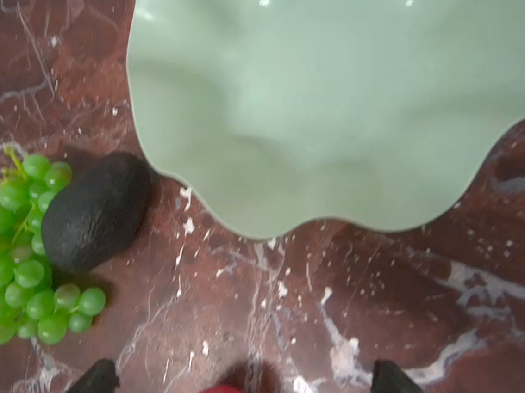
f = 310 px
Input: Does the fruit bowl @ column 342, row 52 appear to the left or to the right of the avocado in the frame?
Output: right
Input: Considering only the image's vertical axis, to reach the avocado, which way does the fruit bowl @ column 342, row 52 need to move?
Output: down
